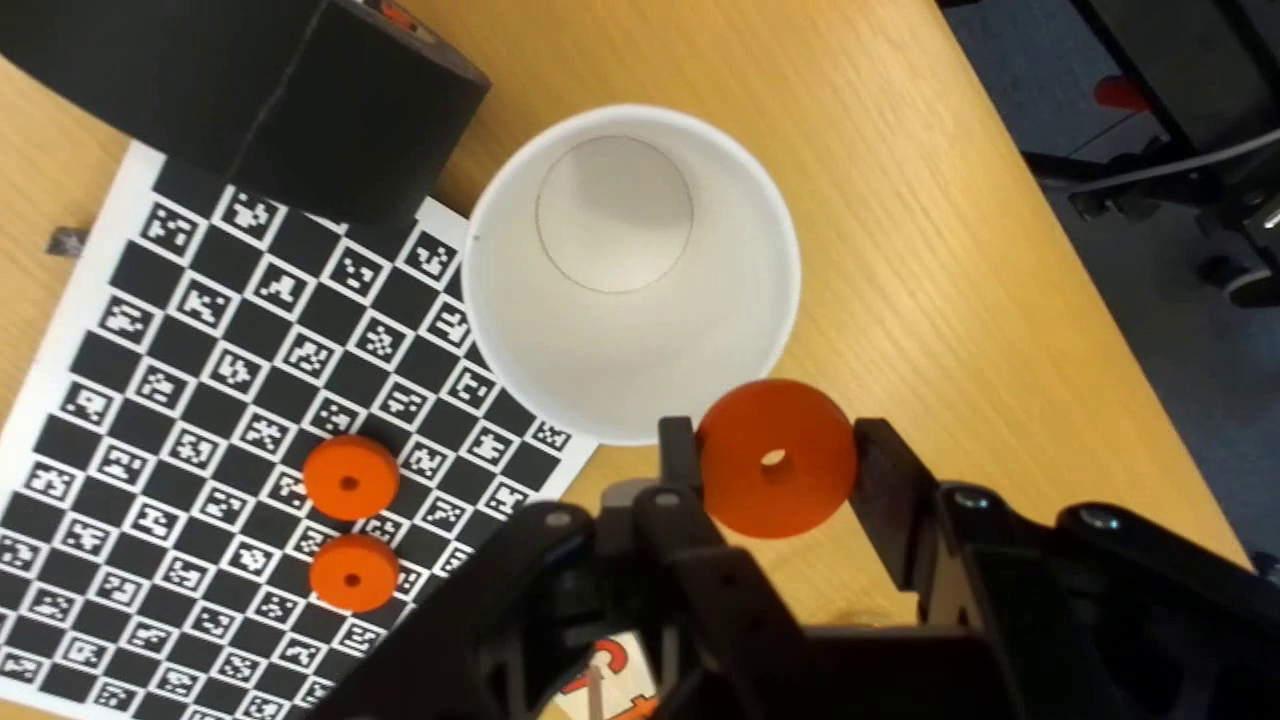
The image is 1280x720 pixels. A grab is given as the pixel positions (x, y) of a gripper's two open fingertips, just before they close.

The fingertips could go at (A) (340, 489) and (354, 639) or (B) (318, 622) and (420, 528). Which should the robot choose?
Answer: B

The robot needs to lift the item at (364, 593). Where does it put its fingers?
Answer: [[288, 551], [423, 582]]

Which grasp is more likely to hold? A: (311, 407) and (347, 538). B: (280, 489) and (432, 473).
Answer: B

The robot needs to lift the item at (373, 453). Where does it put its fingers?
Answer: [[281, 448], [421, 495]]

